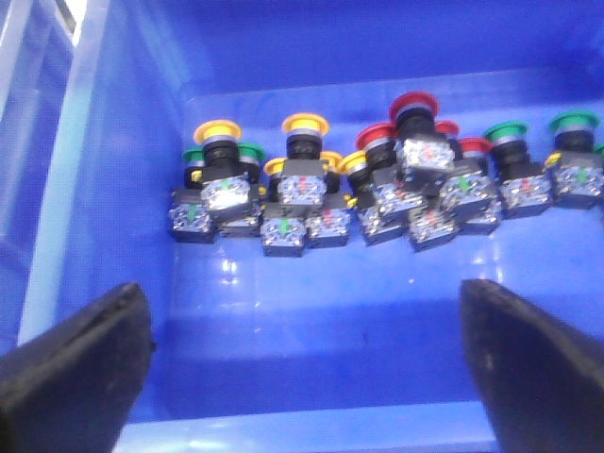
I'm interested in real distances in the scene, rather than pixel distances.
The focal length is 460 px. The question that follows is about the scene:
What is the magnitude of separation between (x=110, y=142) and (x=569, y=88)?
1.338 ft

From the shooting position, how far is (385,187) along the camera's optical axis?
35.0 centimetres

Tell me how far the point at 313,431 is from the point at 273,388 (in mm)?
167

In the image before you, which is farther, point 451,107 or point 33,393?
point 451,107

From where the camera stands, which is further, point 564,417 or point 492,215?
point 492,215

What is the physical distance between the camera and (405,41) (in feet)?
1.35

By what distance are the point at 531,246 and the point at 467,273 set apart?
0.06m

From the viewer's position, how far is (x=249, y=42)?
0.40 meters

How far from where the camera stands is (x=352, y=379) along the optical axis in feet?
1.15

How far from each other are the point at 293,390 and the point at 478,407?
18.6cm

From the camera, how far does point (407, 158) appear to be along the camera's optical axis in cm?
32.4

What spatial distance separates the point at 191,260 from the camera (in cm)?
38.7

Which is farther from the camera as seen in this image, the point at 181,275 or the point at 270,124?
the point at 270,124

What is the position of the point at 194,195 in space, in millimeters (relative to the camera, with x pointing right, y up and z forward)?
(-88, 8, 378)

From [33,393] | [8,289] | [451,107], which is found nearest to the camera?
[33,393]

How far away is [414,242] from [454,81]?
17.8 centimetres

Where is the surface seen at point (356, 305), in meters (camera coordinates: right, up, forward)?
(0.043, -0.080, 0.370)

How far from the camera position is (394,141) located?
0.36 meters

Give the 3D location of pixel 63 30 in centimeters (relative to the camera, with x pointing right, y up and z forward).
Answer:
(-18.0, 13.2, 35.2)

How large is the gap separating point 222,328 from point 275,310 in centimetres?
4.4

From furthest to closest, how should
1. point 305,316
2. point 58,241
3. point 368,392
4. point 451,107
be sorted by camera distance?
point 451,107
point 305,316
point 368,392
point 58,241

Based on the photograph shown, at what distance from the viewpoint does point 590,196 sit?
367mm

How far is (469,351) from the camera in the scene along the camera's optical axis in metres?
0.10
